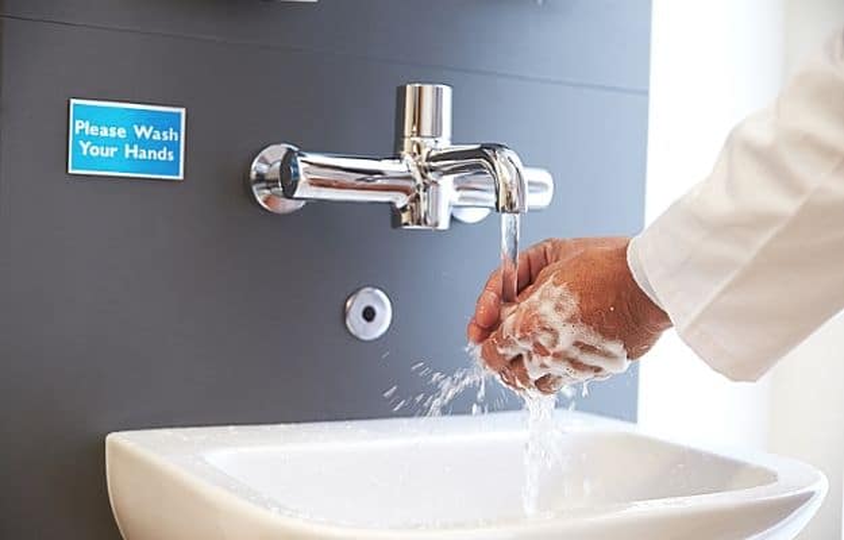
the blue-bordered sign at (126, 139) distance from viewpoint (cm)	160
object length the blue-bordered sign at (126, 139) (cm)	9
